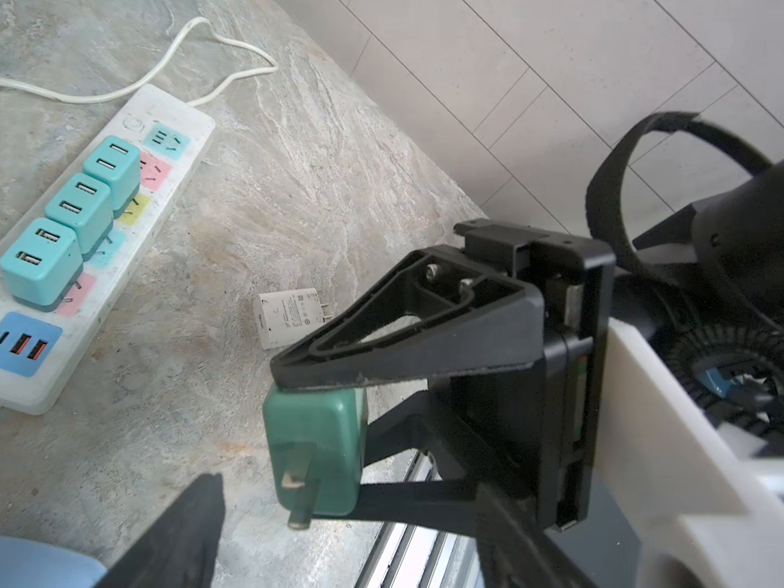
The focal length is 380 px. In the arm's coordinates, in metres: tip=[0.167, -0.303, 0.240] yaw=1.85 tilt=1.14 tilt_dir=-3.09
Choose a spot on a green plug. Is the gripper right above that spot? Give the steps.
Green plug: at (316, 442)
Spot straight below the gripper: (302, 499)
Offset right in the image ≈ 0.001 m
Offset up in the image ≈ 0.015 m
Image right, in the arm's axes = (cos(yaw), sin(yaw)) = (cos(1.85), sin(1.85)) = (-0.276, 0.961)
Image up, in the arm's axes = (-sin(yaw), cos(yaw)) = (-0.961, -0.276)
Move = offset right × image right + offset up × image up = 0.001 × (-0.276, 0.961) + 0.015 × (-0.961, -0.276) = (-0.015, -0.003) m
Target = tip + move = (0.167, -0.303) + (-0.015, -0.003) = (0.152, -0.306) m
Distance to move = √((-0.015)² + (-0.003)²) = 0.015 m
Lined up (within 0.02 m)? 0.015 < 0.02, so yes
